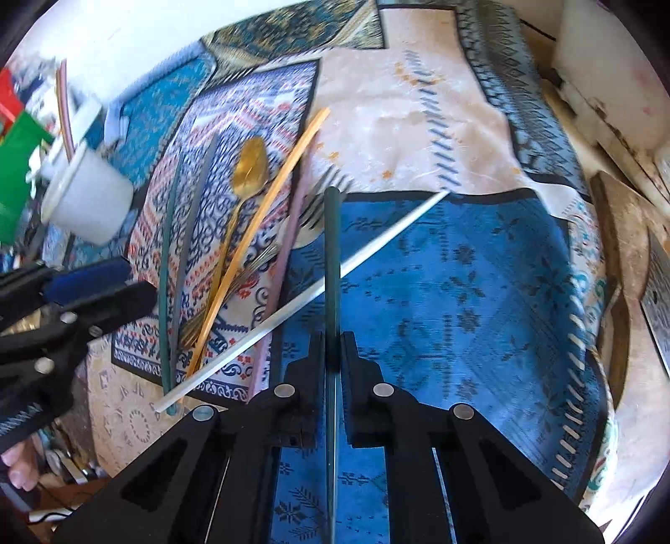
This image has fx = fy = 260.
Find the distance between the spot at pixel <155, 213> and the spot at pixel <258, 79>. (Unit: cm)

18.7 cm

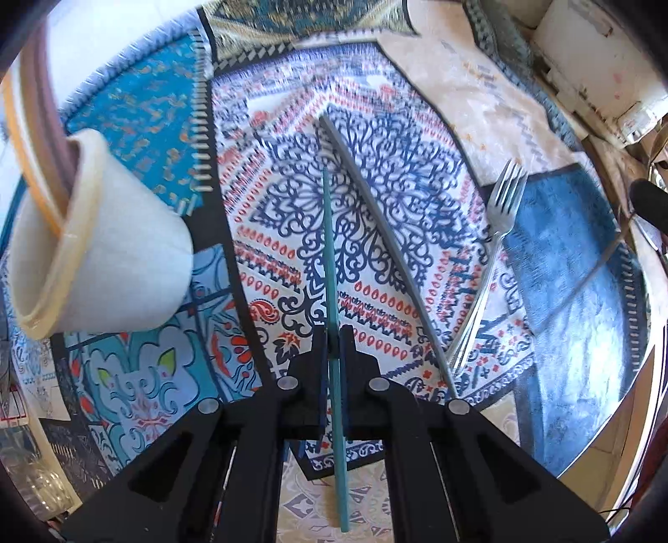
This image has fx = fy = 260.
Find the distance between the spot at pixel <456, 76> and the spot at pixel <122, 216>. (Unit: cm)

28.9 cm

